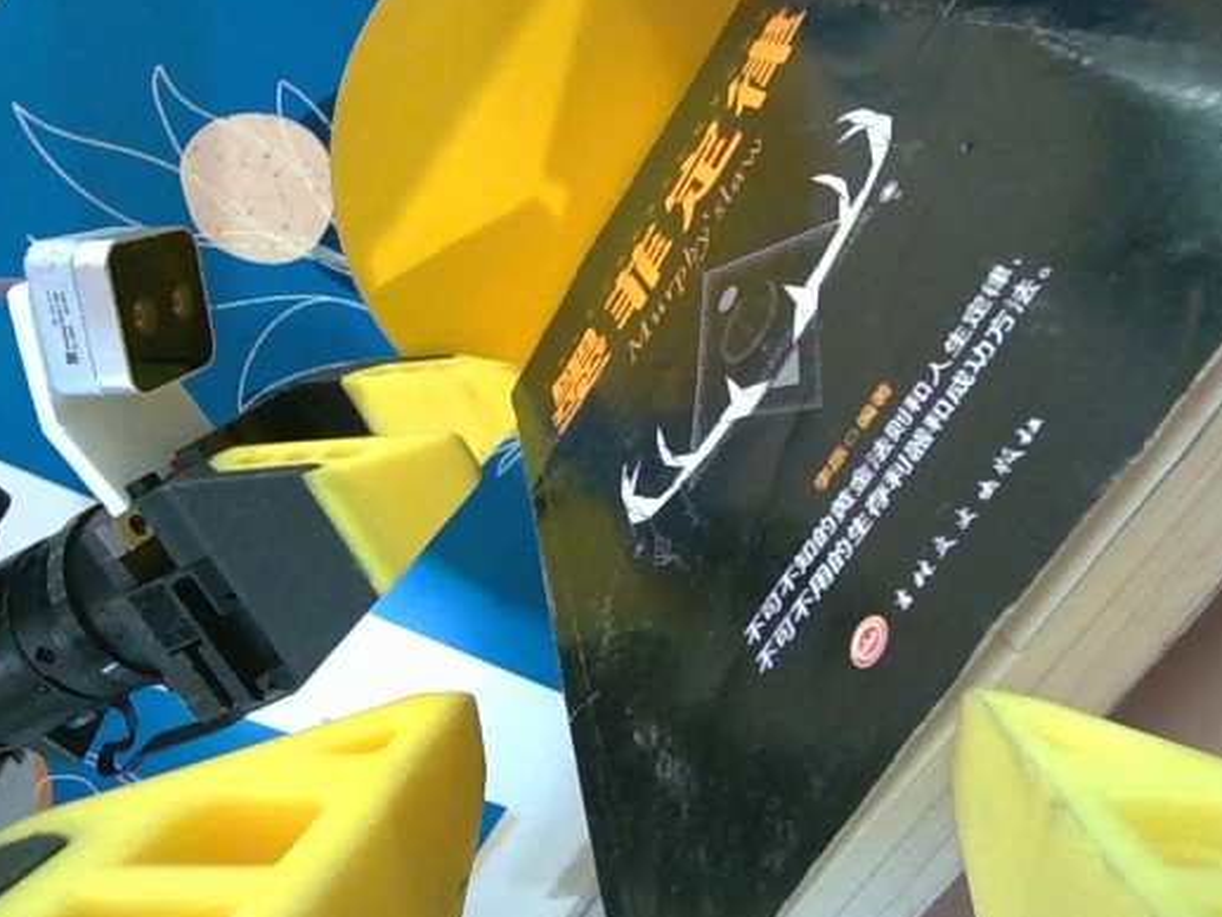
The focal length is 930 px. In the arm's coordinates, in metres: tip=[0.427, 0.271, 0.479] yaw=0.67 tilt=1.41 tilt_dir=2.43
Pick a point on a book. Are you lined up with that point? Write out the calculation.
Book: at (1005, 275)
Where the gripper would land if lowered straight down: (872, 806)
Error right in the picture ~ 0.039 m
Error up in the picture ~ 0.057 m
Picture right, in the arm's axes = (cos(yaw), sin(yaw)) = (cos(0.67), sin(0.67)) = (0.784, 0.621)
Picture up, in the arm's axes = (-sin(yaw), cos(yaw)) = (-0.621, 0.784)
Move = error right * picture right + error up * picture up = 0.039 * (0.784, 0.621) + 0.057 * (-0.621, 0.784) = (-0.005, 0.069) m
New position = tip + move = (0.427, 0.271) + (-0.005, 0.069) = (0.422, 0.340) m
Length of the move = sqrt((-0.005)**2 + 0.069**2) = 0.069 m
Lined up (within 0.02 m)? 0.069 >= 0.02, so no
